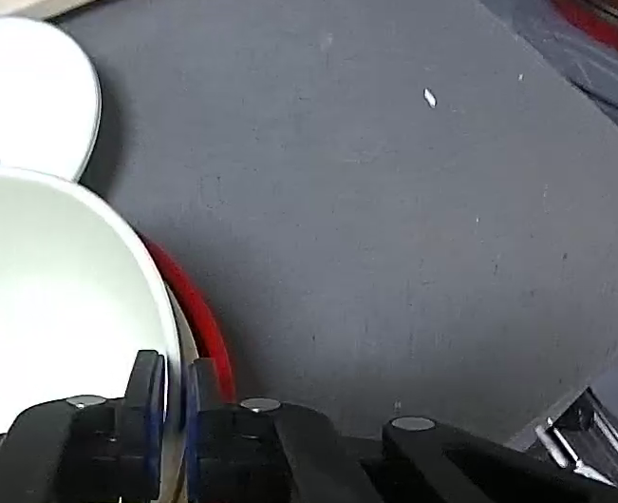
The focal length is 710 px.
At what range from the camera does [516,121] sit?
32.2 cm

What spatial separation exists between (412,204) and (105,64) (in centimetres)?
18.1

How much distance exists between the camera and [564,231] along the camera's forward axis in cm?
29.3

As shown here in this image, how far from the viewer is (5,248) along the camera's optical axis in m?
0.191

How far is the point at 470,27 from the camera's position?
1.160 feet

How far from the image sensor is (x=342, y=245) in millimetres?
297

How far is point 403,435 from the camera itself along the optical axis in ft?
0.303

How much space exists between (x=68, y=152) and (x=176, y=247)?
6.8 cm

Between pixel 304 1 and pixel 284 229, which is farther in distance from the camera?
pixel 304 1

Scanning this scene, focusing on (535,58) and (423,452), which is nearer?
(423,452)

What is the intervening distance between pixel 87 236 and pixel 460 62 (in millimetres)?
230

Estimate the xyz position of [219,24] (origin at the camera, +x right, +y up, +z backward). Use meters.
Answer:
(-0.046, 0.122, -0.366)

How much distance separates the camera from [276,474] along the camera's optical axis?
0.314 ft

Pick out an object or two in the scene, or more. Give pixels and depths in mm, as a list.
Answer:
- dark counter (347,161): 317 mm

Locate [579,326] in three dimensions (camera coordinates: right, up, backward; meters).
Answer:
(0.111, -0.031, -0.272)

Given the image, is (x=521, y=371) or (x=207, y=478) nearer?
(x=207, y=478)

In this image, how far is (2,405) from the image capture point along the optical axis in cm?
20.7

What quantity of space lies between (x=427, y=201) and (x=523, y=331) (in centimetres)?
7.1
